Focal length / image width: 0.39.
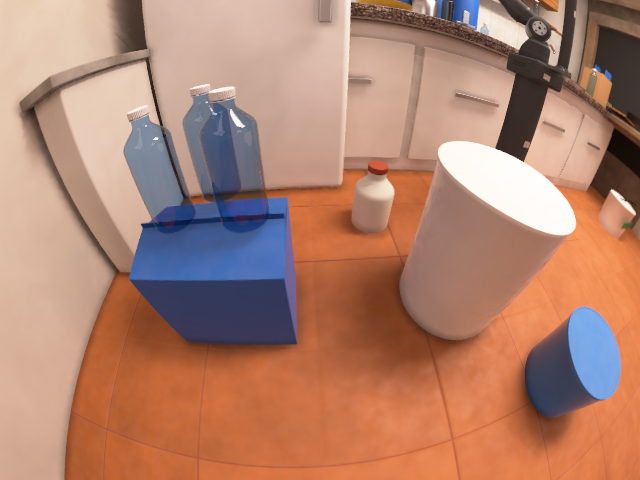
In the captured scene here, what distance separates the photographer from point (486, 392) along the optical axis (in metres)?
0.52

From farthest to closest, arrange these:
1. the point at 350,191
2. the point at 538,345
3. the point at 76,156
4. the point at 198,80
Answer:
1. the point at 350,191
2. the point at 198,80
3. the point at 538,345
4. the point at 76,156

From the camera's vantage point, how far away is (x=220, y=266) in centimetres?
45.1

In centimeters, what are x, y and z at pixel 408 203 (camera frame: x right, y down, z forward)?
(44.4, -18.3, 117.5)

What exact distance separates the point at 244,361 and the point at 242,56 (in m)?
1.09

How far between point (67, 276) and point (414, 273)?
46.47 inches

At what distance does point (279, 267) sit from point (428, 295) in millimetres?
423

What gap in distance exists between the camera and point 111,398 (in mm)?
467

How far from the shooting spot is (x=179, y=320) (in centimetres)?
55.4

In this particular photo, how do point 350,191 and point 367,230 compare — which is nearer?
point 367,230

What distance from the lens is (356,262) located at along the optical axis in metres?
0.90

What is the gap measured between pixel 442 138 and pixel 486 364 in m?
1.21

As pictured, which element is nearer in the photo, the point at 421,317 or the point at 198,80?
the point at 421,317

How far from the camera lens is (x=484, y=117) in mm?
1133

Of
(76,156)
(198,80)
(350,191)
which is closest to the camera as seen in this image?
(76,156)

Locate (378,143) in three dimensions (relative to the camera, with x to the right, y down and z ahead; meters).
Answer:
(0.325, -0.536, 1.271)

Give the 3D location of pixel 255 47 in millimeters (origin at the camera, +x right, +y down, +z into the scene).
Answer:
(-253, -755, 737)

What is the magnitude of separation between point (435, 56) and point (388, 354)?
134.6 cm

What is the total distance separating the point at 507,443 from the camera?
1.273ft

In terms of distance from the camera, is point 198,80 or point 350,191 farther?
point 350,191

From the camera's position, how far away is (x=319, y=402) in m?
0.55

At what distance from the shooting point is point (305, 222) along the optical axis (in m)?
1.06

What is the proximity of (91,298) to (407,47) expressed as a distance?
1779 mm
